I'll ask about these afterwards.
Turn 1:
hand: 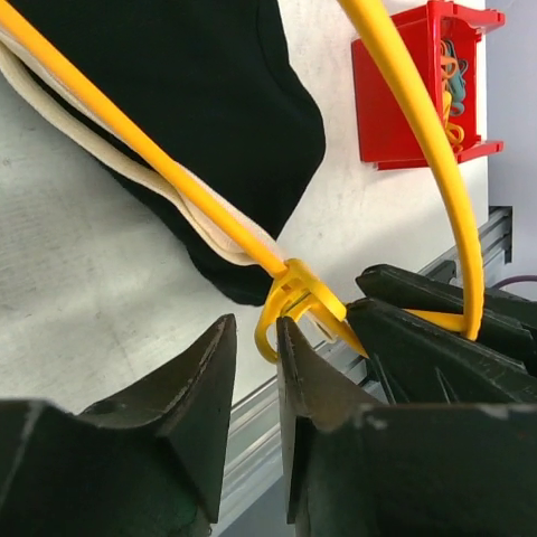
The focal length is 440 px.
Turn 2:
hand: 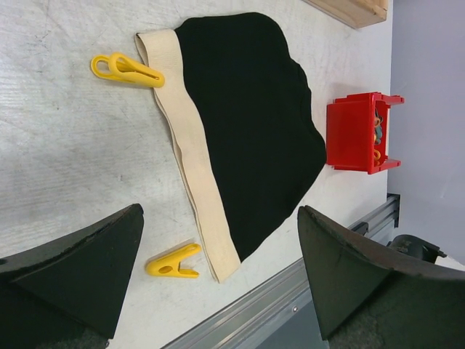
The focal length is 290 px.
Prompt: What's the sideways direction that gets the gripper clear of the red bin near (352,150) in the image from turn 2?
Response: Left.

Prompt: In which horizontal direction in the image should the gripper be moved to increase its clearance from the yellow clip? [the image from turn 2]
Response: Right.

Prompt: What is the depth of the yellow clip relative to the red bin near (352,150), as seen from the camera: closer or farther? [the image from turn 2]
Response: Closer.

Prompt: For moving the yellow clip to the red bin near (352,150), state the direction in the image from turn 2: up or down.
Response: Down.

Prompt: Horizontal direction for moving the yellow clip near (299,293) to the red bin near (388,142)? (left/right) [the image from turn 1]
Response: Right.

